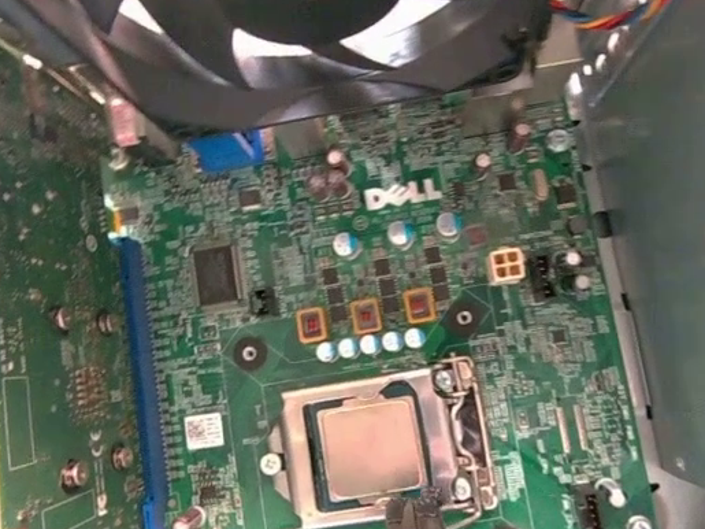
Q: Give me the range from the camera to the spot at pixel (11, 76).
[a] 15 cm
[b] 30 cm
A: a
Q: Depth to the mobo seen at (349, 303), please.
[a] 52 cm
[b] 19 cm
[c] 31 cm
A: b
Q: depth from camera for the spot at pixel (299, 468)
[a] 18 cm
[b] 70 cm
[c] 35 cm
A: a
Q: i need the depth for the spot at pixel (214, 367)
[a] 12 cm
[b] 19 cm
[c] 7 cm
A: b
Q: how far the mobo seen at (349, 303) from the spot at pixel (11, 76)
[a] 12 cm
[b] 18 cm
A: a
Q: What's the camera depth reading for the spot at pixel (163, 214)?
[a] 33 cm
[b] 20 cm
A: b
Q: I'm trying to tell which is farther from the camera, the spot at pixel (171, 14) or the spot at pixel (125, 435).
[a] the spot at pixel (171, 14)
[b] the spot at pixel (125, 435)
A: b
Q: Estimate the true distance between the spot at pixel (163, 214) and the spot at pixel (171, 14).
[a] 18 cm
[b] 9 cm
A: b
